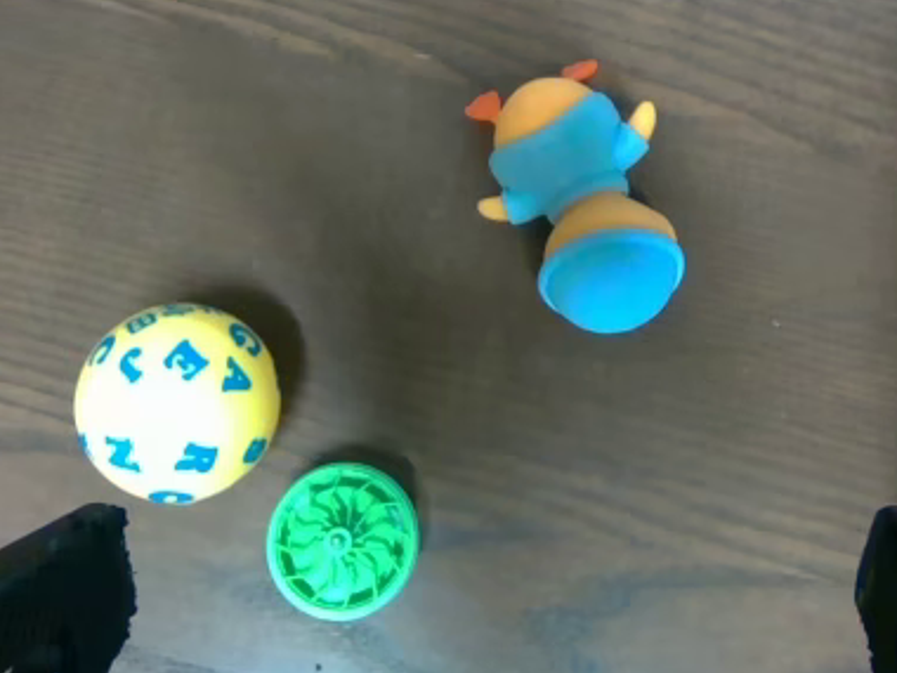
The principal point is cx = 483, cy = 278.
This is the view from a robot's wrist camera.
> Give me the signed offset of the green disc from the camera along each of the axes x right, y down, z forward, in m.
(-0.047, 0.088, 0.258)
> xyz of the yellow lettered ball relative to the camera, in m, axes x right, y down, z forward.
(-0.094, 0.035, 0.235)
